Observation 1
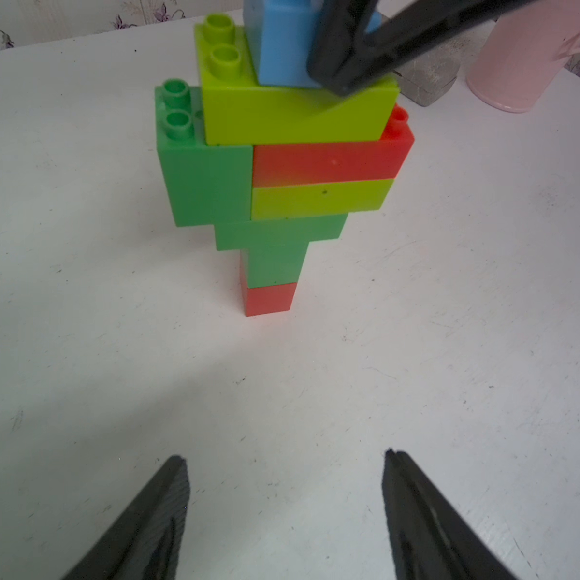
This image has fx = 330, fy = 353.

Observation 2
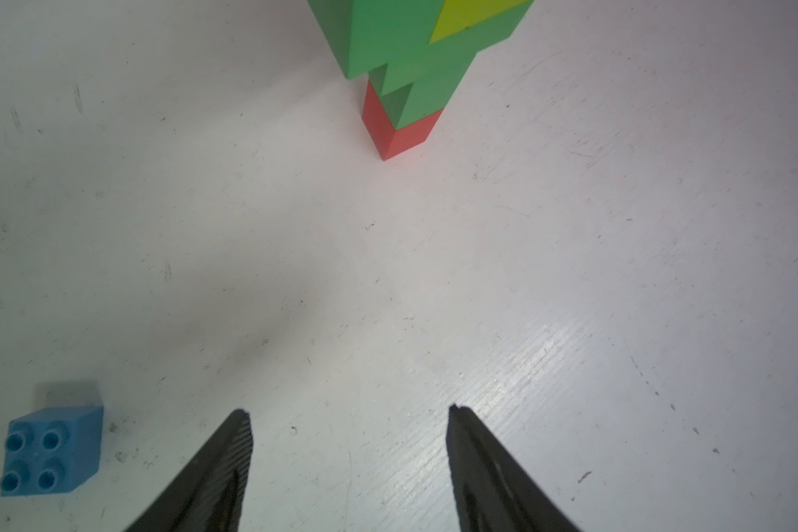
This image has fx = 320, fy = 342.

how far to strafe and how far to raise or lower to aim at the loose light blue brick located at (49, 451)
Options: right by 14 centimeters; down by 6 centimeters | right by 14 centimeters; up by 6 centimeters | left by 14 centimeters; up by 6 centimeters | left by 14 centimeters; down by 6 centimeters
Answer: left by 14 centimeters; down by 6 centimeters
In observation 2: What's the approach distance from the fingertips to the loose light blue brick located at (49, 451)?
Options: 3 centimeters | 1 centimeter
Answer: 3 centimeters
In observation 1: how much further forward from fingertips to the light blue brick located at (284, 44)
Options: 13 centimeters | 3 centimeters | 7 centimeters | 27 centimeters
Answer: 3 centimeters
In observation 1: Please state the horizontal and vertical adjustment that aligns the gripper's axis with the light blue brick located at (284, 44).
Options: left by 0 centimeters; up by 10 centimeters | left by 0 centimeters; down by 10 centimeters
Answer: left by 0 centimeters; up by 10 centimeters
